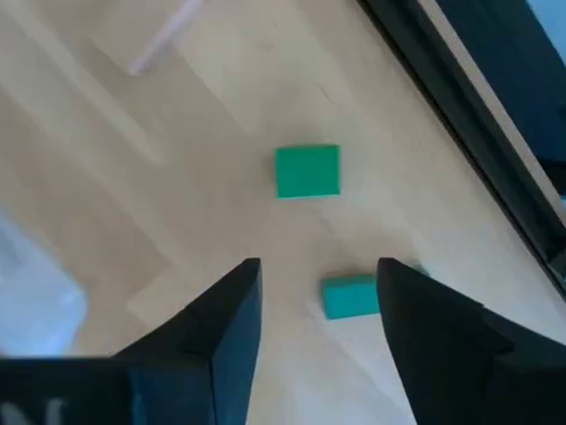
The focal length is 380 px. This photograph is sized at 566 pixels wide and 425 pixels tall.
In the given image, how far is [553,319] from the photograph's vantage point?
0.963 ft

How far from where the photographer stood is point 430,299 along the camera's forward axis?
0.08 metres

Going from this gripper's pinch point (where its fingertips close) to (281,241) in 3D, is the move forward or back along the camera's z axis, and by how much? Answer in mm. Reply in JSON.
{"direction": "forward", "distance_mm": 150}

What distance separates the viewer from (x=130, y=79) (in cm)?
22.7

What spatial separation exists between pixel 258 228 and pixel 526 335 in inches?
7.91

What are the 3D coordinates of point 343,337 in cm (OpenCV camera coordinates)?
(4.5, 9.1, 28.2)

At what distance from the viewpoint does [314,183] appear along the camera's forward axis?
232mm

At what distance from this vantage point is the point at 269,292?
0.27 metres

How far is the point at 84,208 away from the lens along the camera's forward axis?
243 millimetres

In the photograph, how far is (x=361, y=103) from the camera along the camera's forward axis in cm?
24.2

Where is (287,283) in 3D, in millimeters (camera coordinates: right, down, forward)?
(3, 50, 268)

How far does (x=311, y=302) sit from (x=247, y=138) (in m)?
0.12

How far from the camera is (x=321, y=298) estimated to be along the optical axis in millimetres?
272

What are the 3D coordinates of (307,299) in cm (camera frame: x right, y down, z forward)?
(1.7, 6.1, 27.2)

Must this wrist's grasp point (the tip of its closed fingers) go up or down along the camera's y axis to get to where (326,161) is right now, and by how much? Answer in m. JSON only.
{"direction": "up", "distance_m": 0.048}

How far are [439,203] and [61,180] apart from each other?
0.25 metres

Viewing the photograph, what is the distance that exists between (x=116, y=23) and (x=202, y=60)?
50mm

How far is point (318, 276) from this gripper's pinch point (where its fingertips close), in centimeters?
16.2

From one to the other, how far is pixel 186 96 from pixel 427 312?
20.0cm

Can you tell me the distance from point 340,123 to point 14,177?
206mm

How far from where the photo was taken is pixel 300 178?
23.2cm

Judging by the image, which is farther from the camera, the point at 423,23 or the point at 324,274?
the point at 324,274

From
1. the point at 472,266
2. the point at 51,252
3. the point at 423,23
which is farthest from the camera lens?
the point at 472,266

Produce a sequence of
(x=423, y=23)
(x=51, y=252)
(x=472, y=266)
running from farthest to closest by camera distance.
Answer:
(x=472, y=266)
(x=51, y=252)
(x=423, y=23)

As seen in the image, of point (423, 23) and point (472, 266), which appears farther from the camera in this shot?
point (472, 266)

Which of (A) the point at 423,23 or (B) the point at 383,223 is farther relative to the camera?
(B) the point at 383,223

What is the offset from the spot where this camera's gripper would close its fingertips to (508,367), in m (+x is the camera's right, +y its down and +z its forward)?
(0.023, 0.005, -0.054)
